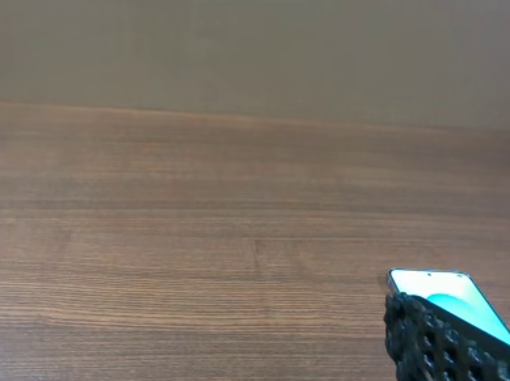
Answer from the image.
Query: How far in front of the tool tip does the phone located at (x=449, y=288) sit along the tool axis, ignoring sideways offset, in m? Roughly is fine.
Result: approximately 0.19 m
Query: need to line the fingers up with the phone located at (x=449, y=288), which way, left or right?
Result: right
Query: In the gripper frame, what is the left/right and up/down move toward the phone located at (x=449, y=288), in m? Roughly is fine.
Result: right by 0.20 m and down by 0.17 m
